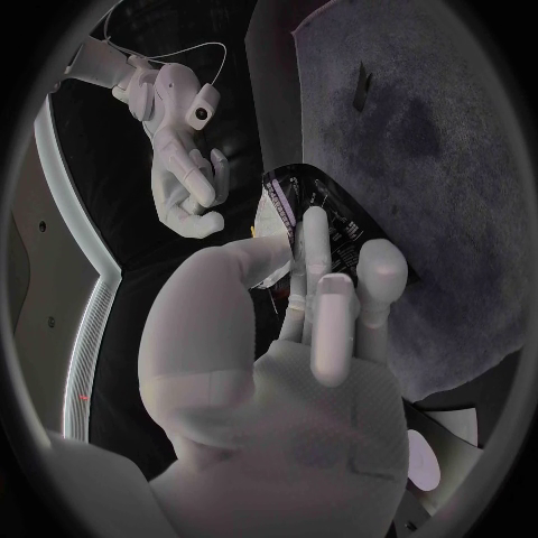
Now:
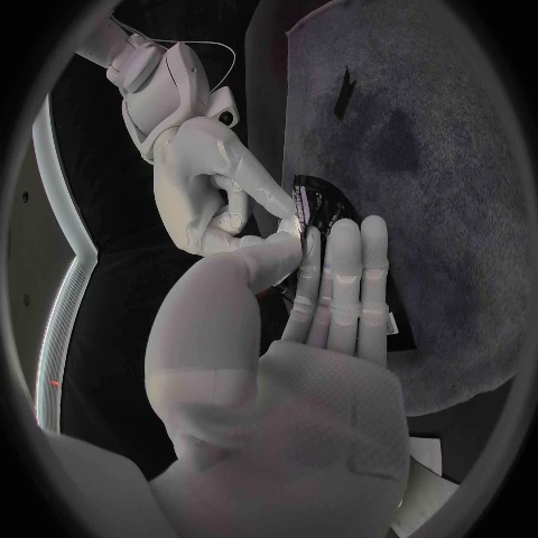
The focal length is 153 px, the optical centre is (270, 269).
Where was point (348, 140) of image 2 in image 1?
[370, 131]
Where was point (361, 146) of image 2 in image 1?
[384, 135]
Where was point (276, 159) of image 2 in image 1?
[294, 156]
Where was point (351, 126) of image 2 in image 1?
[372, 117]
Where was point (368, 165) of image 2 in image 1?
[392, 153]
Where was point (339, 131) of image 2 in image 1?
[360, 123]
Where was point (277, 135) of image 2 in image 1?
[293, 132]
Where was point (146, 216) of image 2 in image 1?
[165, 231]
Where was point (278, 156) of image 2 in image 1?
[296, 153]
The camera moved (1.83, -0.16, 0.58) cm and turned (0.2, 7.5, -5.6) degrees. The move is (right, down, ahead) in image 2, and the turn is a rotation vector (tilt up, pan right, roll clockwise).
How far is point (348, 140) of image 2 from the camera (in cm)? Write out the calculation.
Same point in image 1: (370, 131)
Lens distortion: too large to triangulate
Depth by eye ≈ 10.2 cm
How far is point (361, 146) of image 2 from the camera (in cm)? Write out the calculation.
Same point in image 1: (384, 135)
Lens distortion: too large to triangulate
Depth by eye ≈ 9.1 cm
